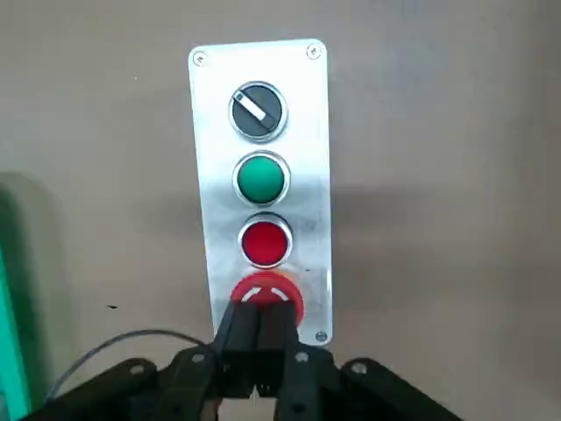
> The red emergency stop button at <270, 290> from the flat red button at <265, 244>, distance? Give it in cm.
2.4
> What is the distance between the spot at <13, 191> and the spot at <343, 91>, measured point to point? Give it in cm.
26.1
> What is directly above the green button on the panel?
A black rotary selector knob
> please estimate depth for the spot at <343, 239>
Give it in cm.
25.4
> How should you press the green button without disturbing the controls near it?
Close your gripper, line its tip up with the button's centre, and push straight in gently.
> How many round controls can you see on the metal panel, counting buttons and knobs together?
There are four round controls on the panel.
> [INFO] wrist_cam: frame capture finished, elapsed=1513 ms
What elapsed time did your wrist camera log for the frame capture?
1513 ms
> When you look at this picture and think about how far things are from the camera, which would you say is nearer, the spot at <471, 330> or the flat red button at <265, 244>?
flat red button at <265, 244>
